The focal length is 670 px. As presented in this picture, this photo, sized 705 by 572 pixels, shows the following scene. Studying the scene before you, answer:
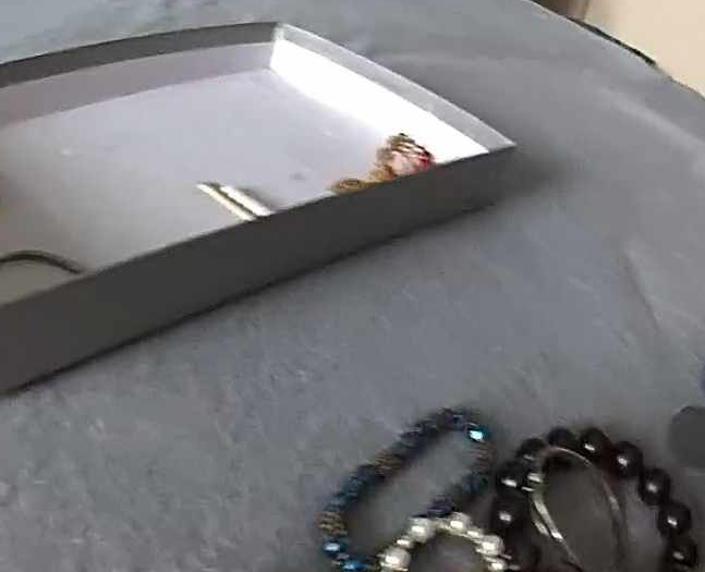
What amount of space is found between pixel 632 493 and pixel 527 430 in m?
0.05

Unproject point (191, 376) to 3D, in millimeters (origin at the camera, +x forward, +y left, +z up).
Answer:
(211, 52, -29)

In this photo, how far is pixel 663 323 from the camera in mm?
327

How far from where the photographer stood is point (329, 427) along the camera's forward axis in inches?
8.28

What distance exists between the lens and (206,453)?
18.9cm

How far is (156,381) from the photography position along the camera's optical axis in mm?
206

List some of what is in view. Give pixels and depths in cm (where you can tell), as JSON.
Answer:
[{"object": "shallow grey tray", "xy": [243, 287], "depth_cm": 24.2}, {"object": "blue beaded bracelet", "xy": [406, 488]}, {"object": "pearl bracelet", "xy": [450, 564]}, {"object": "large dark-bead bracelet", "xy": [597, 532]}]

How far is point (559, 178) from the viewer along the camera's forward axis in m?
0.43

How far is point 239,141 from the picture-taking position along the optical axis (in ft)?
1.15

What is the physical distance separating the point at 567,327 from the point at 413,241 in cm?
8.0

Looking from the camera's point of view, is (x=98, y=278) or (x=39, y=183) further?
(x=39, y=183)

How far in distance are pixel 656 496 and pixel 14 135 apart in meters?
0.34

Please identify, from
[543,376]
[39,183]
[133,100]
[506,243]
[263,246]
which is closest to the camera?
[263,246]

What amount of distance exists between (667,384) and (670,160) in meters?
0.34

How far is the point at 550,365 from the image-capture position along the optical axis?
10.59 inches

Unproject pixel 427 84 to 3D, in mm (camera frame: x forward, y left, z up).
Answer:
(522, -66, 161)

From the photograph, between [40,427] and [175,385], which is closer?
[40,427]

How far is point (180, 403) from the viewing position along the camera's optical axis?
201 mm
